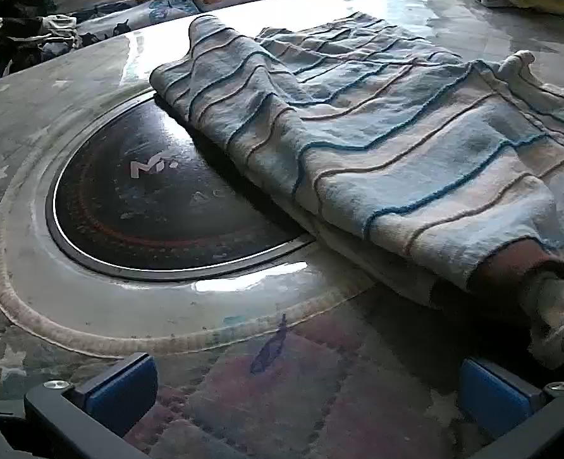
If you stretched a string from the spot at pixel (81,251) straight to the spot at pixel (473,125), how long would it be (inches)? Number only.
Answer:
9.3
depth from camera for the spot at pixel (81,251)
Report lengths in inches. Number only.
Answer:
10.3
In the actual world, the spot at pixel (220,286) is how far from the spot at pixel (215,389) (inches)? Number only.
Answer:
2.2
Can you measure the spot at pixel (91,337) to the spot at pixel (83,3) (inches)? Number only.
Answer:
71.3
